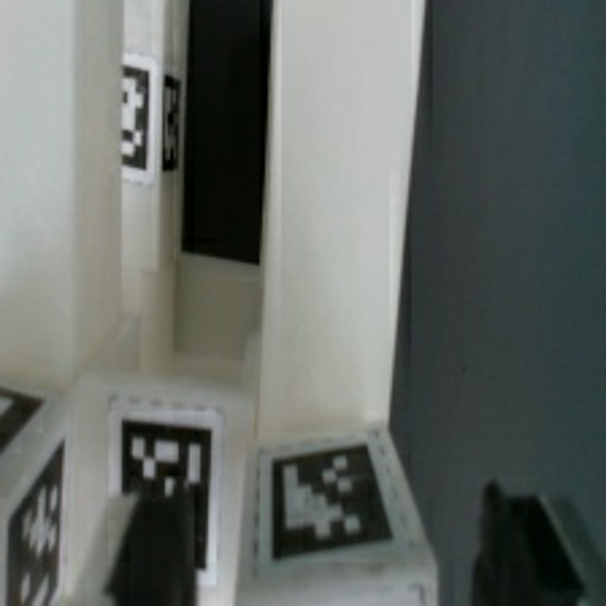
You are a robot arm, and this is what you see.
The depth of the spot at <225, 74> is 18 centimetres.
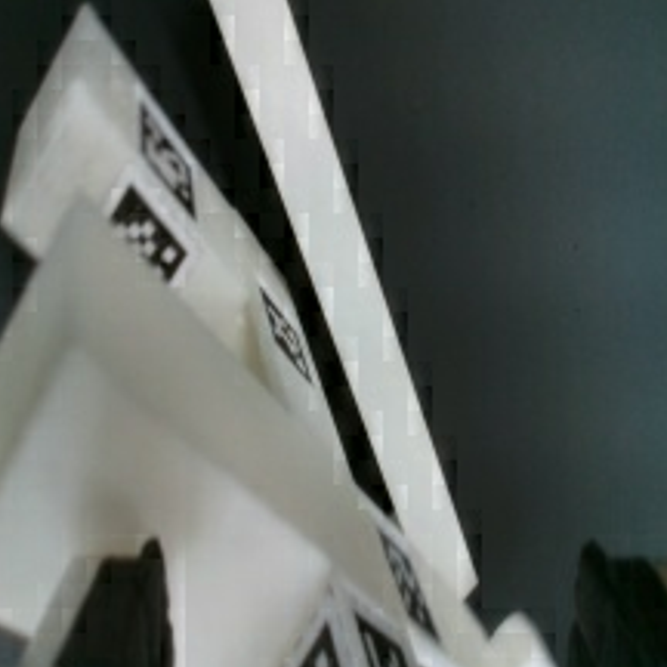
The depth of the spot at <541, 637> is 25 centimetres.
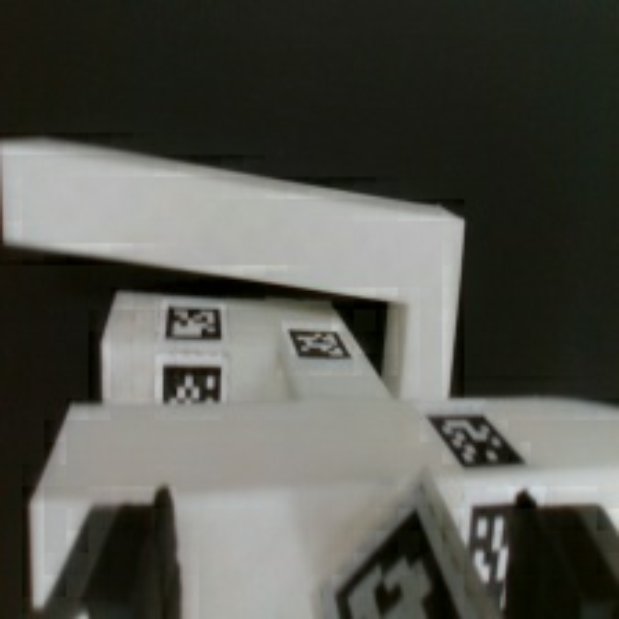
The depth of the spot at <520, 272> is 20 centimetres.
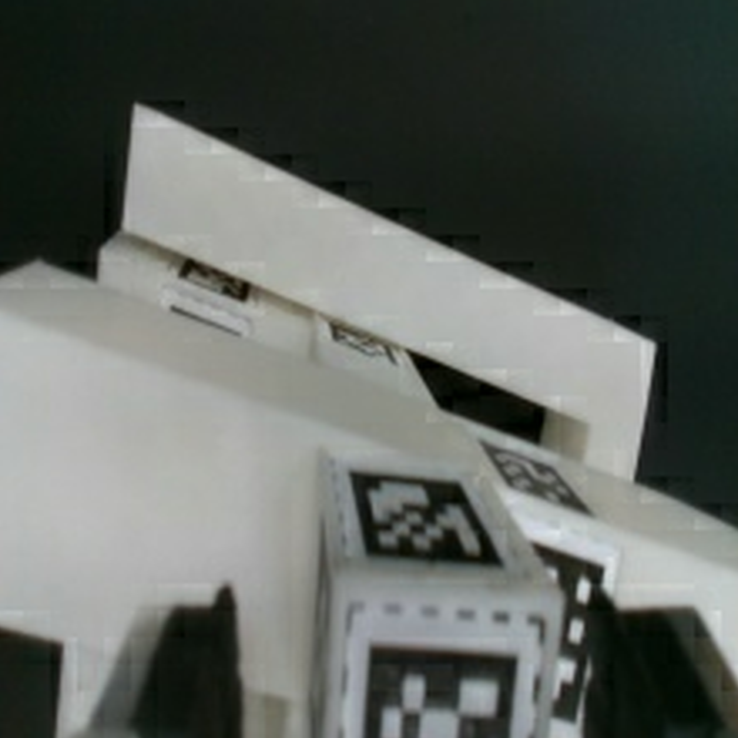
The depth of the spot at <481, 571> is 7 centimetres.
